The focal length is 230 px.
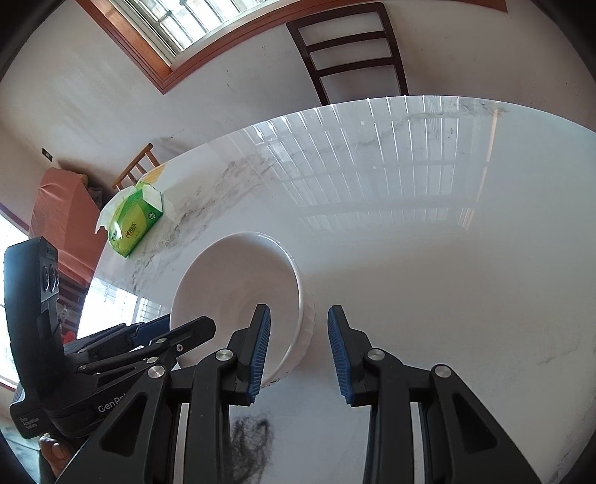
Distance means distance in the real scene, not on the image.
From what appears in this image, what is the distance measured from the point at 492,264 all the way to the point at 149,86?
136.4cm

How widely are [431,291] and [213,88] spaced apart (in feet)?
3.601

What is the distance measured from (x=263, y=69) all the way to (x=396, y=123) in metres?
0.766

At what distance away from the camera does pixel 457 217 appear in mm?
159

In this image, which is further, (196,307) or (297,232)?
(297,232)

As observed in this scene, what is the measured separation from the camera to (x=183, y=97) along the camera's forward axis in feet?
2.691

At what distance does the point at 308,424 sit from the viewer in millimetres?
137

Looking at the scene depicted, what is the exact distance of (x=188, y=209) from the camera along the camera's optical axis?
1.105 feet

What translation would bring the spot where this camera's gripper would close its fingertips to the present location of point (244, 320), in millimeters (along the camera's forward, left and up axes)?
(54, 45, -20)

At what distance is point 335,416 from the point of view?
0.134 meters

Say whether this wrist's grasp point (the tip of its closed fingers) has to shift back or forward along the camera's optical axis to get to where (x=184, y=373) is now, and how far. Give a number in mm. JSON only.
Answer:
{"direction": "back", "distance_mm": 60}

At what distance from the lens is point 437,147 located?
197 mm

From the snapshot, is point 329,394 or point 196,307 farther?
point 196,307

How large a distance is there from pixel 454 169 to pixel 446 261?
10.2 cm

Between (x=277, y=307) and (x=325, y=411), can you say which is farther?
(x=277, y=307)

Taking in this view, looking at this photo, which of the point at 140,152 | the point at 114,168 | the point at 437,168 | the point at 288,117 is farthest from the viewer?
the point at 114,168

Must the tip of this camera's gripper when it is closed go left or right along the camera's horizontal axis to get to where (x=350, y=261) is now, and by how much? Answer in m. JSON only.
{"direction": "right", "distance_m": 0.043}

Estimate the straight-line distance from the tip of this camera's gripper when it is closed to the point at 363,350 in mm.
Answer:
54

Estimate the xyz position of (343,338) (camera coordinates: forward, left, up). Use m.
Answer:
(0.089, -0.019, -0.035)

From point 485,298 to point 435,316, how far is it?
4.4cm

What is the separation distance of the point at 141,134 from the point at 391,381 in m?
1.581

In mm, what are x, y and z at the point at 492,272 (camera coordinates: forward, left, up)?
(128, -150, -15)

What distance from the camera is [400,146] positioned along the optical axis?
8.56 inches

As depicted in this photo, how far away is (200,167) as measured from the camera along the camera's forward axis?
1.278 feet

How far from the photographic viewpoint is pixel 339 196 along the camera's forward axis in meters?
0.221

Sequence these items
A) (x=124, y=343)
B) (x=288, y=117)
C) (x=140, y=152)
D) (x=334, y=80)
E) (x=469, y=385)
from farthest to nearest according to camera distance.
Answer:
1. (x=140, y=152)
2. (x=334, y=80)
3. (x=288, y=117)
4. (x=124, y=343)
5. (x=469, y=385)

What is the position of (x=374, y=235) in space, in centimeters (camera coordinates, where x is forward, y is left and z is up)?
(18.7, -6.6, 1.6)
